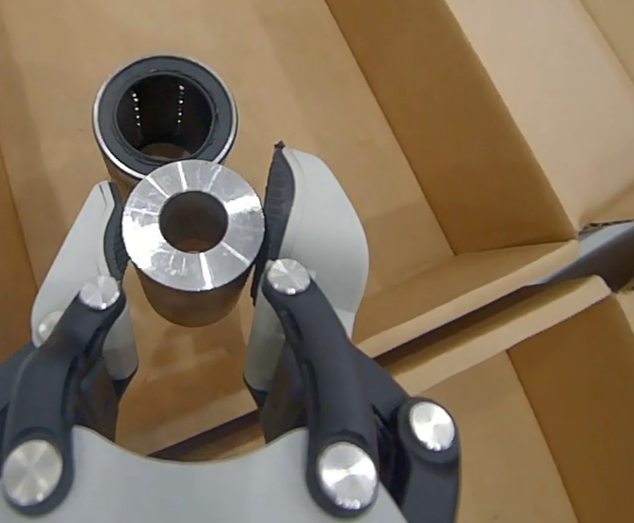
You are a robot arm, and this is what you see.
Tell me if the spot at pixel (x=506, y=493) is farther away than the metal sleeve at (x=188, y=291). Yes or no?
yes

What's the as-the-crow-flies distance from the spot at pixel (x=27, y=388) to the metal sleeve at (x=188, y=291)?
43 mm

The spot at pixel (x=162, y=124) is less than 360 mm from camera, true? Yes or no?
yes

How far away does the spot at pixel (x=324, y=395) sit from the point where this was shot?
75 mm

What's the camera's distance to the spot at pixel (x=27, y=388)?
64 mm

